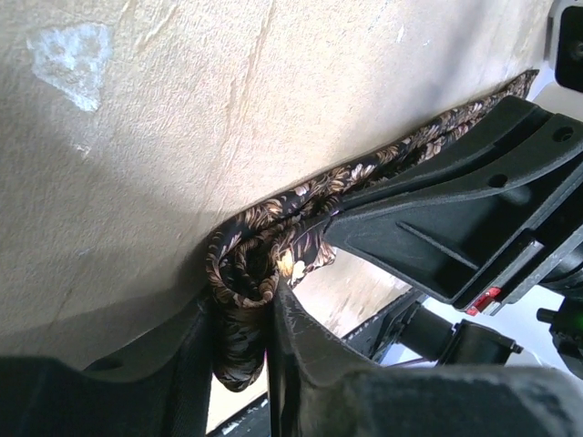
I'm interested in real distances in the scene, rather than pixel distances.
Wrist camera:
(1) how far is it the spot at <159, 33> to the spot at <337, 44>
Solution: The straight-line distance between the spot at <159, 33> and the spot at <337, 44> is 77 millimeters.
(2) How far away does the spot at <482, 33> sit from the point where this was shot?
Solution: The spot at <482, 33> appears at a camera distance of 281 millimeters.
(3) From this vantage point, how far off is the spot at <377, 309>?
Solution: The spot at <377, 309> appears at a camera distance of 451 millimeters.
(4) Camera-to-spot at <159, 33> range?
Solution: The scene depth at the spot at <159, 33> is 86 millimeters.
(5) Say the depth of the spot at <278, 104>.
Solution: The estimated depth of the spot at <278, 104> from the camera is 132 millimeters.
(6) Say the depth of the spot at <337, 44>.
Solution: Relative to the camera, the spot at <337, 44> sits at a depth of 144 millimeters.
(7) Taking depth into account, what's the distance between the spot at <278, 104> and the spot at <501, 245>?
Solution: As the crow flies, the spot at <278, 104> to the spot at <501, 245> is 126 millimeters.
